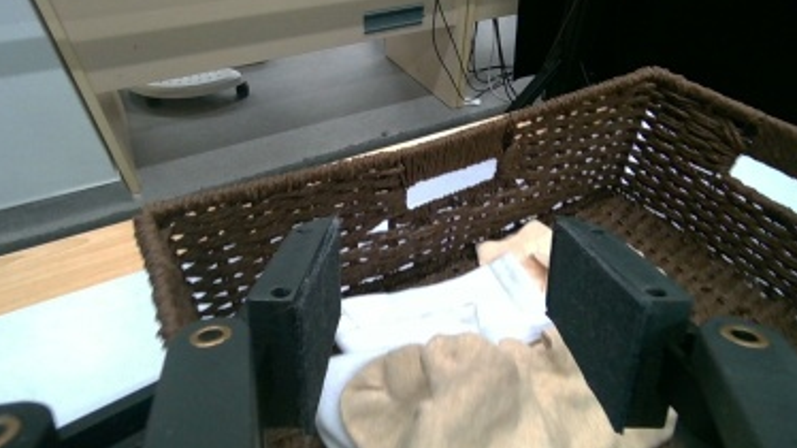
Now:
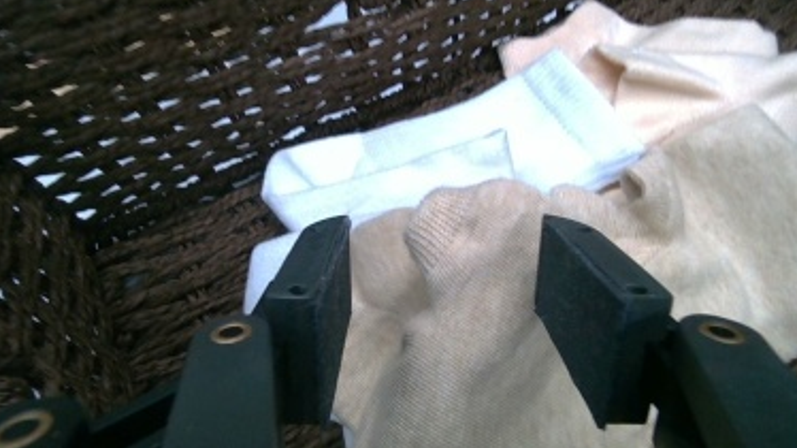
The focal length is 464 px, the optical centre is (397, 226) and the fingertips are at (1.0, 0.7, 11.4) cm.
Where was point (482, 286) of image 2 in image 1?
[457, 385]
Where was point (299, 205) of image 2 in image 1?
[350, 337]
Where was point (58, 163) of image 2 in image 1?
[209, 286]
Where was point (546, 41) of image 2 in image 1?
[505, 244]
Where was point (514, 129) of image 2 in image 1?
[482, 300]
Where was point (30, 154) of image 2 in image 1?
[197, 277]
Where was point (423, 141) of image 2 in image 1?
[426, 303]
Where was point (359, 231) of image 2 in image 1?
[390, 356]
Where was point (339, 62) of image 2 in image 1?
[380, 251]
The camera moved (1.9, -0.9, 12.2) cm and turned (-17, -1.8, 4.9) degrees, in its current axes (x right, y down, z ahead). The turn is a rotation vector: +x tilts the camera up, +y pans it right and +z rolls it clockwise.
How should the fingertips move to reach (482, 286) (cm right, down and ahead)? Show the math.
In image 1: (457, 385)
Lens distortion: small
Corrected for the turn = (457, 385) rotated by (17, 1.8, -4.9) degrees = (475, 236)
Disparity in y = 236 − 286 = -50 px
Pixels from centre = 236 − 226 = 10 px
Depth = (focal length × move down − pixels from centre × move ahead) / disparity = (464 × (-0.9) − 10 × 12.2) / (-50) = (-417.6 − 122) / (-50) = -539.6 / (-50) = 10.8 cm
Right of the camera = (x − centre x) × depth / focal length = (482 − 397) × 10.8 / 464 = 2.0 cm
Down from the camera = (y − centre y) × depth / focal length = (286 − 226) × 10.8 / 464 = 1.4 cm
From the fingertips = (right, down, depth) − fingertips = (2.0, 1.4, 10.8) − (1.0, 0.7, 11.4) = (1.0, 0.7, -0.6) cm
Between the fingers? yes
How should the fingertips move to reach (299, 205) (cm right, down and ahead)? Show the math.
In image 1: (350, 337)
Lens distortion: small
Corrected for the turn = (350, 337) rotated by (17, 1.8, -4.9) degrees = (369, 200)
Disparity in x = 369 − 299 = 70 px
Pixels from centre = 369 − 397 = -28 px
Depth = (focal length × move right − pixels from centre × move ahead) / disparity = (464 × 1.9 − (-28) × 12.2) / 70 = (881.6 − (-341.6)) / 70 = 1223.2 / 70 = 17.5 cm
Right of the camera = (x − centre x) × depth / focal length = (299 − 397) × 17.5 / 464 = -3.7 cm
Down from the camera = (y − centre y) × depth / focal length = (205 − 226) × 17.5 / 464 = -0.8 cm
From the fingertips = (right, down, depth) − fingertips = (-3.7, -0.8, 17.5) − (1.0, 0.7, 11.4) = (-4.7, -1.5, 6.1) cm
Between the fingers? no
